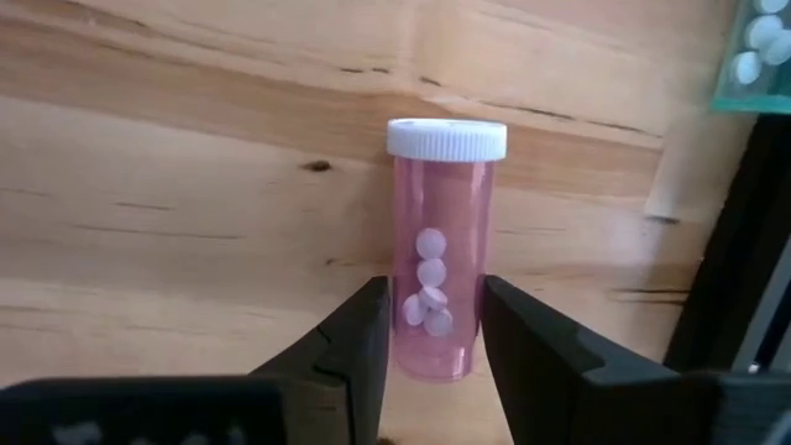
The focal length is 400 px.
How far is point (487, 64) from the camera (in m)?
0.101
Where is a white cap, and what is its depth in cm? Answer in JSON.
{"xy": [424, 140], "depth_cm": 8.5}
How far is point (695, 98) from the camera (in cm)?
11.2
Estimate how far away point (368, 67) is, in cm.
9.7
